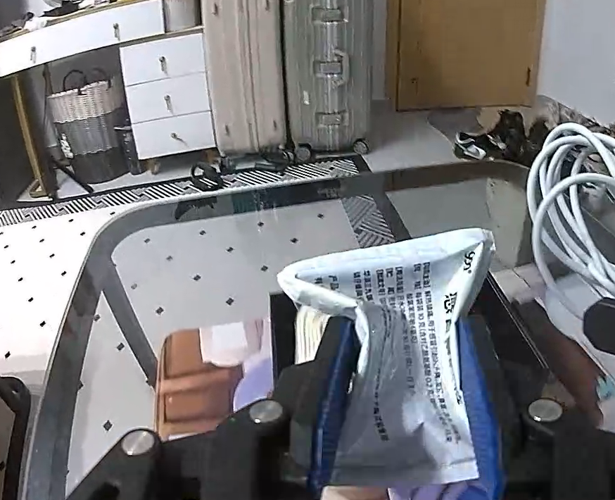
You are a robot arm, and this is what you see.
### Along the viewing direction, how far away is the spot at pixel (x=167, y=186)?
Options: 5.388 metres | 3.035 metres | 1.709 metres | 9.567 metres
1.709 metres

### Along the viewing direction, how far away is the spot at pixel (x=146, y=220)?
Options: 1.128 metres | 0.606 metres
0.606 metres

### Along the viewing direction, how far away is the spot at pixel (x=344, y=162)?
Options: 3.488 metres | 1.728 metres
1.728 metres

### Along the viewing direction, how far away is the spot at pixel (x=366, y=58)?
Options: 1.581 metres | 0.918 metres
1.581 metres

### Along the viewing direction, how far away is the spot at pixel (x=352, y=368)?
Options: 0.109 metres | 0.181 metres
0.109 metres

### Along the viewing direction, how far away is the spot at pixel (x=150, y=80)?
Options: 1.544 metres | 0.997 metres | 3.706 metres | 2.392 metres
1.544 metres

